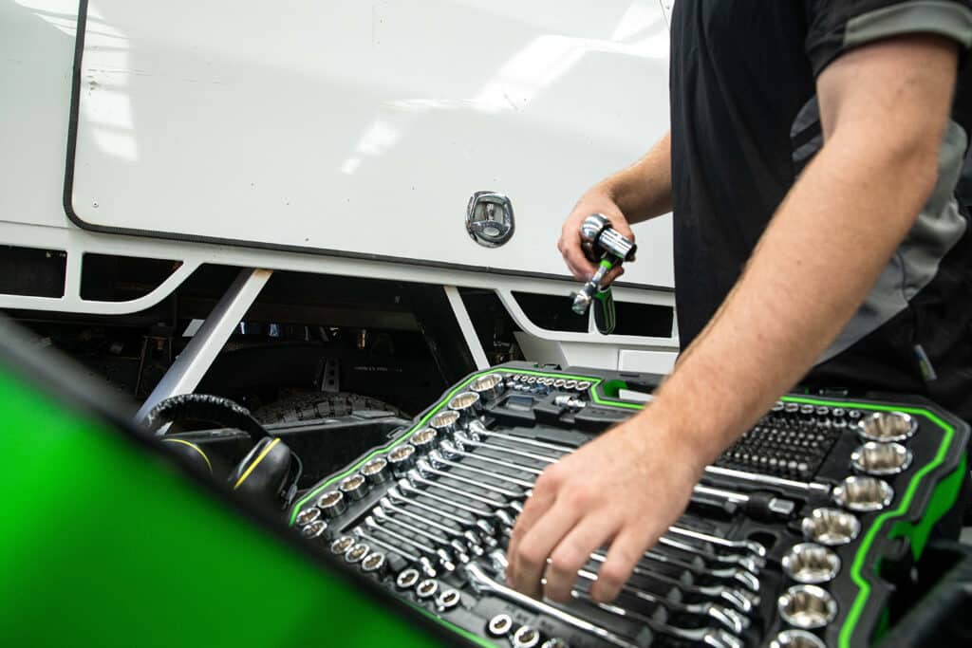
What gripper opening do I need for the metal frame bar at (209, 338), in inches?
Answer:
The metal frame bar at (209, 338) has a width of 2.1 inches.
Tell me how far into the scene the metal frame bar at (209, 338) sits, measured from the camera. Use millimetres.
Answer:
The camera sees the metal frame bar at (209, 338) at a depth of 1606 millimetres.
